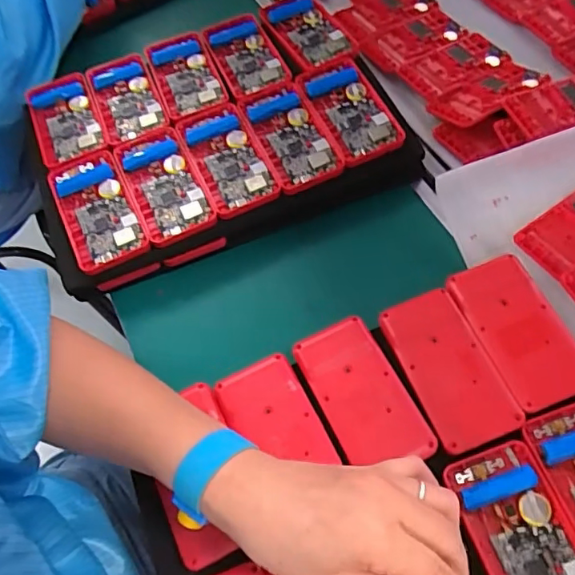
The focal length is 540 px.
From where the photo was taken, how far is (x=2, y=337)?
34.2 cm

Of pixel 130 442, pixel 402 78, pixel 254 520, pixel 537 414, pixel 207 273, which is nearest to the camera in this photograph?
pixel 254 520

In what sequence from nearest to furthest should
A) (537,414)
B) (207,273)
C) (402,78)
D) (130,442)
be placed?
(130,442) → (537,414) → (207,273) → (402,78)

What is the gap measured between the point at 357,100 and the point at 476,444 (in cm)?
32.5

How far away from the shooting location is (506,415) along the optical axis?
1.228 ft

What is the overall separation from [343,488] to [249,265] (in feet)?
0.826

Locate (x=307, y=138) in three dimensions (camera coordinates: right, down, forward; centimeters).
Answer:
(1.9, -13.8, 50.0)

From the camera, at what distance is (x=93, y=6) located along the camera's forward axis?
679 millimetres

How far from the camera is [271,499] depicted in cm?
29.0

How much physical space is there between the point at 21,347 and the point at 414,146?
363mm

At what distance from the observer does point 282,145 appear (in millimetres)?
497

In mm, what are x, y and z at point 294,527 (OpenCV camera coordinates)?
(4, 125, 277)

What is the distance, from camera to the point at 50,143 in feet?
1.709

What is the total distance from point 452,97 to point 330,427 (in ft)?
1.212

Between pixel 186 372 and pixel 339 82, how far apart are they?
31.0 cm

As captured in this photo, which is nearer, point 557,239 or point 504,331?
point 504,331

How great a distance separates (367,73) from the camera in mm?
524

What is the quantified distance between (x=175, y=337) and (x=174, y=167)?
15.4 cm

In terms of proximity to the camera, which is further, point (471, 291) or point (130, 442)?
point (471, 291)

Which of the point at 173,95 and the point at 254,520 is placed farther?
the point at 173,95

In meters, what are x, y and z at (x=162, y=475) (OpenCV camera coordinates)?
(-0.076, 0.114, 0.327)

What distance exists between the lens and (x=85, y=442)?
1.168ft

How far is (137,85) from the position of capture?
546mm
